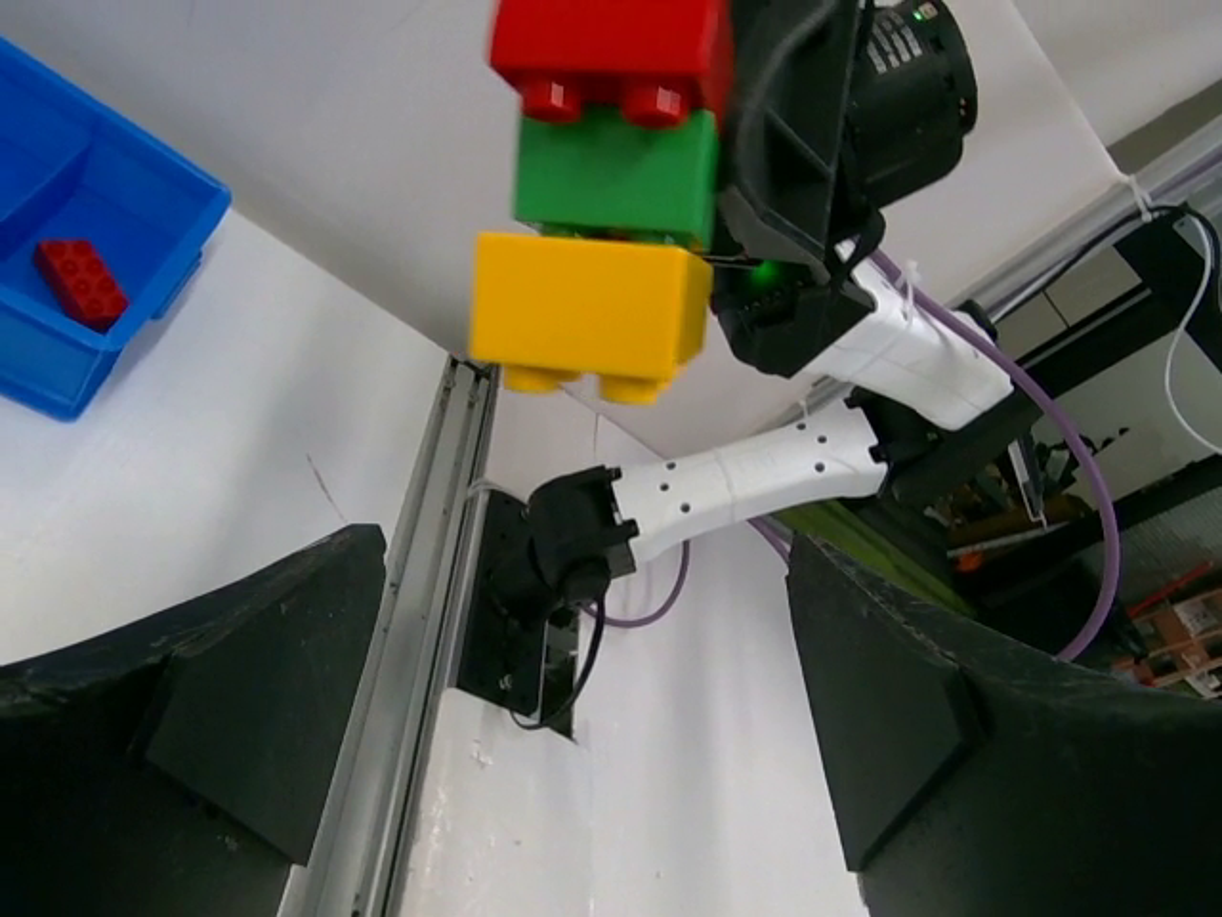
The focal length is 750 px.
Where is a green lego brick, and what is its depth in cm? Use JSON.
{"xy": [600, 172], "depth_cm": 11.7}
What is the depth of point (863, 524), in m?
3.841
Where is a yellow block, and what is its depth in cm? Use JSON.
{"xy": [566, 306], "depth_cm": 10.8}
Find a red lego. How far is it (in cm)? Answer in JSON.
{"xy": [73, 272], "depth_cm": 49.2}
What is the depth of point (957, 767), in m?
0.076
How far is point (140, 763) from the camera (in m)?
0.074
